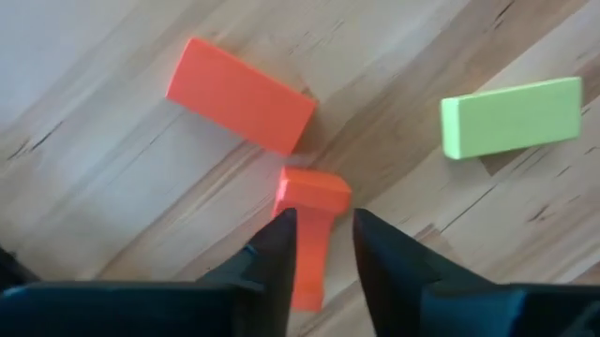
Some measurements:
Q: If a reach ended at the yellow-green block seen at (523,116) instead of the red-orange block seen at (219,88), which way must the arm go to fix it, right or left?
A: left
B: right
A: A
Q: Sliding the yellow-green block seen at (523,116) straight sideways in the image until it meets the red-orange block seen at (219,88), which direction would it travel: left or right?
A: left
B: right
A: A
